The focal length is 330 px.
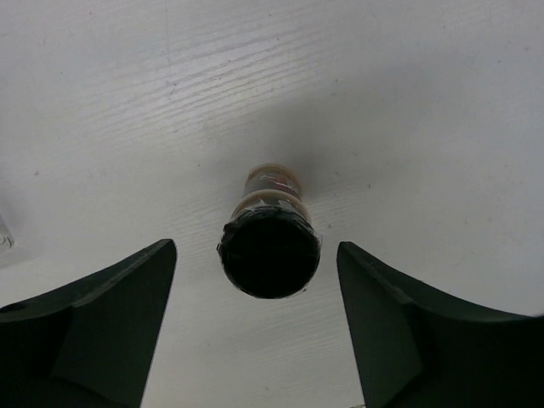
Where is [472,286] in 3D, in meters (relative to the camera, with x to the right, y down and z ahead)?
(0.157, 0.059, 0.253)

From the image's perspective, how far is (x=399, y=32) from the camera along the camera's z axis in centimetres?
20.0

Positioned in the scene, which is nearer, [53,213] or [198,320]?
[53,213]

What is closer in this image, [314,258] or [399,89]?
[314,258]

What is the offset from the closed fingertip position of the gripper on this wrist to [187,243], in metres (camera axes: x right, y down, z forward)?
(-0.053, 0.008, 0.092)

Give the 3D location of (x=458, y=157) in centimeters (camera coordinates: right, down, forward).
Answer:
(12.9, -3.5, 22.3)

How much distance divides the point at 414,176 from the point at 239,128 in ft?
0.41

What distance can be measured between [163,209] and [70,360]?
0.17m

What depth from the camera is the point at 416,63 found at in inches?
8.09

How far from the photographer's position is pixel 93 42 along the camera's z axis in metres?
0.20

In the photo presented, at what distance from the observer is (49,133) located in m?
0.22

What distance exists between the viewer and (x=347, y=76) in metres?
0.21

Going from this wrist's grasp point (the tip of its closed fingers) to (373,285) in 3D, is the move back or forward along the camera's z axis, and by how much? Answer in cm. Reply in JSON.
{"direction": "back", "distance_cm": 5.1}

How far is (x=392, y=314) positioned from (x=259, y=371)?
0.23 meters

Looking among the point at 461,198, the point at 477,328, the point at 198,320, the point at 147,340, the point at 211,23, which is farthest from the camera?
the point at 198,320

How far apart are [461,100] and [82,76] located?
0.24 metres

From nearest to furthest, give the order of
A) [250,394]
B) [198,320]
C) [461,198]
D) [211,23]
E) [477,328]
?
[477,328]
[211,23]
[461,198]
[198,320]
[250,394]

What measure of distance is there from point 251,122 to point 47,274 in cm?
19.2

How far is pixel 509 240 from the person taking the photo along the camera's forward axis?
0.24 meters

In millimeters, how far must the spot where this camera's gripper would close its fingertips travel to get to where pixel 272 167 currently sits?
87

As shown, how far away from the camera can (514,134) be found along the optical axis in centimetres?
21.9

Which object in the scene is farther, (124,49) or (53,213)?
(53,213)

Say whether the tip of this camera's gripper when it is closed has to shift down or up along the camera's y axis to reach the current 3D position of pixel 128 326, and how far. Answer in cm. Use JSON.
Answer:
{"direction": "down", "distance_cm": 1.9}

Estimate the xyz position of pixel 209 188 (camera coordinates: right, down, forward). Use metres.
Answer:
(-0.041, -0.015, 0.229)

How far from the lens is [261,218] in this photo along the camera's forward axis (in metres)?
0.13

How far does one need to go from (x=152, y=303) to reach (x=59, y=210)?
0.16m

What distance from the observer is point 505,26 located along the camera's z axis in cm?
20.0
